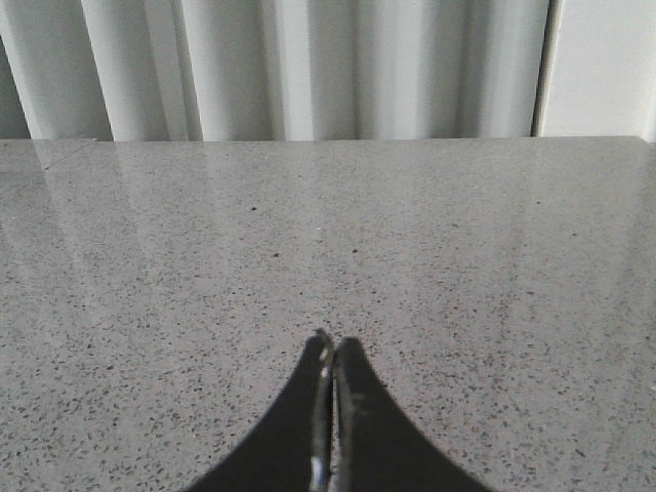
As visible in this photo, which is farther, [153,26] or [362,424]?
[153,26]

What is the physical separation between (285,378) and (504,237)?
8.49 inches

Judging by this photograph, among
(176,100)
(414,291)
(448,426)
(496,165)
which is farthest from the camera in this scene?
(176,100)

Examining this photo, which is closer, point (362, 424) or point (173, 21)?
point (362, 424)

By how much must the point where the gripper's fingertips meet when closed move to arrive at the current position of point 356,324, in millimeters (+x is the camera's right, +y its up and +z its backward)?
(14, -21, -181)

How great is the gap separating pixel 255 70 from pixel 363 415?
1.950 feet

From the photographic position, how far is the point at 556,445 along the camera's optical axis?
0.717 ft

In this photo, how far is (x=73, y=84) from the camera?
658 mm

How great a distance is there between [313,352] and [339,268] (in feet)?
0.83

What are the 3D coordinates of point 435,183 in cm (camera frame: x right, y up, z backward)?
(10.1, 5.0, -49.1)

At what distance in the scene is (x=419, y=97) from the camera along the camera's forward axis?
0.60 m

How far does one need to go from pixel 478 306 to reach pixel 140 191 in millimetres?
352

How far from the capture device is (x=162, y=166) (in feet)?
1.86

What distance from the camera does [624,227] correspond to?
1.295ft

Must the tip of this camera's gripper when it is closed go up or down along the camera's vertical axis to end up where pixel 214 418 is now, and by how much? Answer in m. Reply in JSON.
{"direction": "down", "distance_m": 0.055}

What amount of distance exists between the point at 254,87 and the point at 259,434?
1.959 feet

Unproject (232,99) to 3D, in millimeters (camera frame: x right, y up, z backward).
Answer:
(-124, 168, -627)

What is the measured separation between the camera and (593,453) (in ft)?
0.70

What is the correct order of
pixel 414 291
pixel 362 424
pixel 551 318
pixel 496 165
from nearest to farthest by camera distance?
pixel 362 424, pixel 551 318, pixel 414 291, pixel 496 165

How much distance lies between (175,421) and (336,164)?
1.196ft

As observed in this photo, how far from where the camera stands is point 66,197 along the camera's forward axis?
49.3cm

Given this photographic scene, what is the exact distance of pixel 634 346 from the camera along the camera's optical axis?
0.893ft

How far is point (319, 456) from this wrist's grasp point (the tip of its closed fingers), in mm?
47

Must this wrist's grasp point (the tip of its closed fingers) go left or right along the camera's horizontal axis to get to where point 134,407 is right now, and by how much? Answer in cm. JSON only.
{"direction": "left", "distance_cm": 9.7}

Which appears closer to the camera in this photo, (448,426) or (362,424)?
(362,424)

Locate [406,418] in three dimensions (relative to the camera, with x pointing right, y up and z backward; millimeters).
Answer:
(12, -29, -81)

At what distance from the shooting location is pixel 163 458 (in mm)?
221
